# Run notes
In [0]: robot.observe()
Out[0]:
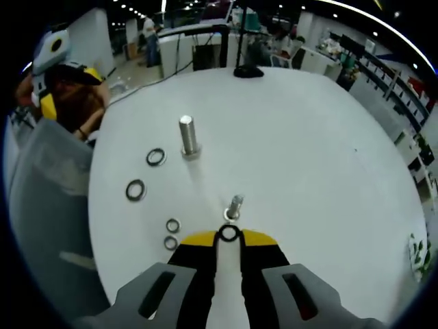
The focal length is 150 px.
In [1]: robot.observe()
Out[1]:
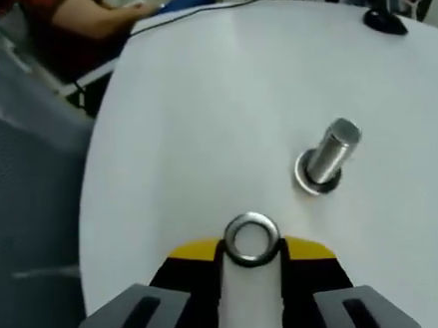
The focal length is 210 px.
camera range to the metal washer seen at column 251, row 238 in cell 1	0.142 meters
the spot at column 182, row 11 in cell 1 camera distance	0.313 meters
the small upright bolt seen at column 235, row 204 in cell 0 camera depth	0.129 meters
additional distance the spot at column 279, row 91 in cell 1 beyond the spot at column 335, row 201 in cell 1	0.053 meters
